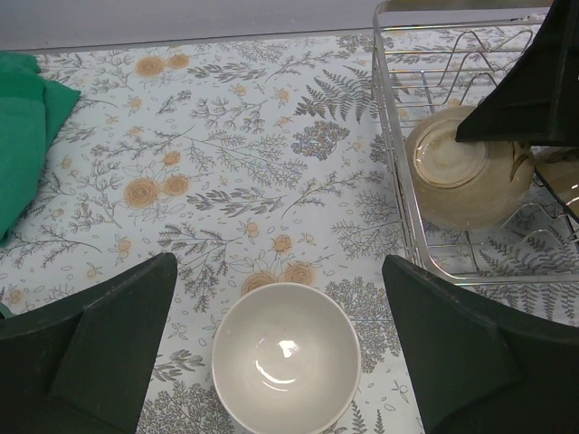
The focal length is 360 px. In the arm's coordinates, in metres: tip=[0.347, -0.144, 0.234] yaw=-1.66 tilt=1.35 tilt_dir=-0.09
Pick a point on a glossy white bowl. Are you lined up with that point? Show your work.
Glossy white bowl: pixel (286, 359)
Where the gripper would land if lowered straight down: (275, 340)
Error right in the image ≈ 0.010 m
Error up in the image ≈ -0.017 m
Image right, in the arm's axes = (cos(yaw), sin(yaw)) = (cos(-1.66), sin(-1.66)) = (-0.089, -0.996)
Image up, in the arm's axes = (-sin(yaw), cos(yaw)) = (0.996, -0.089)
Move = error right * image right + error up * image up = 0.010 * (-0.089, -0.996) + (-0.017) * (0.996, -0.089) = (-0.018, -0.008) m
Target = tip + move = (0.347, -0.144) + (-0.018, -0.008) = (0.329, -0.152) m
Length of the move = sqrt((-0.018)^2 + (-0.008)^2) = 0.01970 m
Lined up (within 0.02 m)? 0.01970 < 0.02, so yes
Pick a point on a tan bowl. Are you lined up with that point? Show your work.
Tan bowl: pixel (471, 185)
Where the gripper would land if lowered straight down: (275, 340)
Error right in the image ≈ 0.154 m
Error up in the image ≈ 0.103 m
Image right, in the arm's axes = (cos(yaw), sin(yaw)) = (cos(-1.66), sin(-1.66)) = (-0.089, -0.996)
Image up, in the arm's axes = (-sin(yaw), cos(yaw)) = (0.996, -0.089)
Move = error right * image right + error up * image up = 0.154 * (-0.089, -0.996) + 0.103 * (0.996, -0.089) = (0.089, -0.163) m
Target = tip + move = (0.347, -0.144) + (0.089, -0.163) = (0.436, -0.307) m
Length of the move = sqrt(0.089^2 + (-0.163)^2) = 0.186 m
Lined up (within 0.02 m)? 0.186 >= 0.02, so no
